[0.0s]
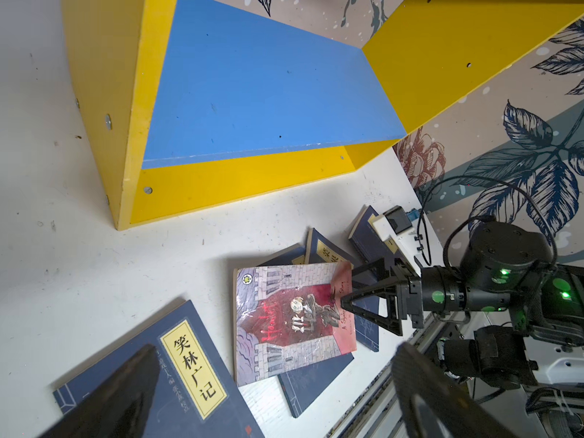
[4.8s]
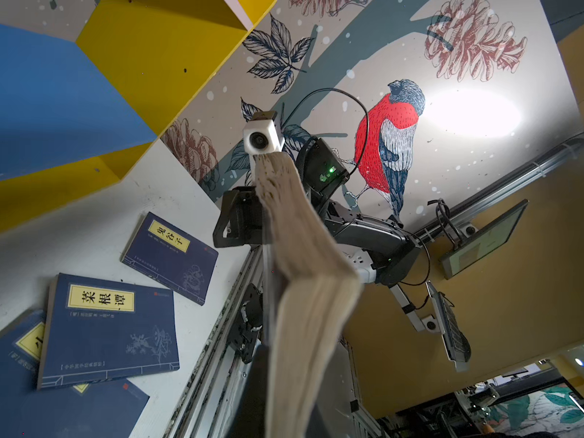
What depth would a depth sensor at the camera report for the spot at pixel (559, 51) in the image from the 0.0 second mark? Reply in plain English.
About 55.7 centimetres from the camera.
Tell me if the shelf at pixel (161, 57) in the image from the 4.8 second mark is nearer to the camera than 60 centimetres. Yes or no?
Yes
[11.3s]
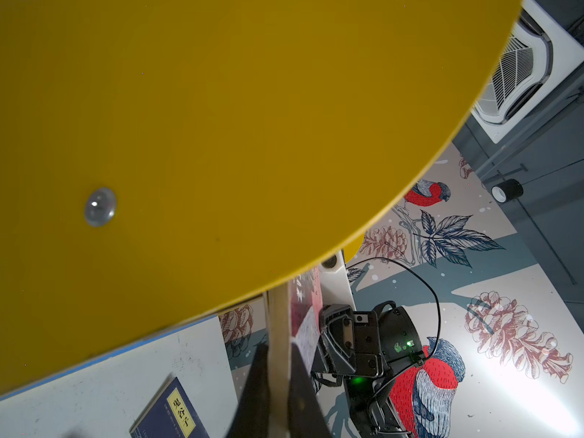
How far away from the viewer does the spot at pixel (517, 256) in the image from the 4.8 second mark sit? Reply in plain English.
Around 90.3 centimetres.
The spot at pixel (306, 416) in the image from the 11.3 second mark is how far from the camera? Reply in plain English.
About 6.3 centimetres.
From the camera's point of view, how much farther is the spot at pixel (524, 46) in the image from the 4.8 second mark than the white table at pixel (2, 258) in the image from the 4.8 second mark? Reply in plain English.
Roughly 33.0 centimetres farther from the camera.
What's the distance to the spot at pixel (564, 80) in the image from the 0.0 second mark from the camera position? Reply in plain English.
Somewhere near 56.0 centimetres.
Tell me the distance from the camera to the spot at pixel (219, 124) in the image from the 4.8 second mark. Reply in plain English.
76.2 centimetres.
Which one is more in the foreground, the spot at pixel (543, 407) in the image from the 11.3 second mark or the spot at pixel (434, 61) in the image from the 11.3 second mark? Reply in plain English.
The closer one is the spot at pixel (434, 61) in the image from the 11.3 second mark.
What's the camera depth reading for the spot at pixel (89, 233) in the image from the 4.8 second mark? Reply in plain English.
Its depth is about 40.5 centimetres.
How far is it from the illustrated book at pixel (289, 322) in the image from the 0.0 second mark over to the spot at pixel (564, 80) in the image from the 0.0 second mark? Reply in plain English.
It's about 74.5 centimetres.
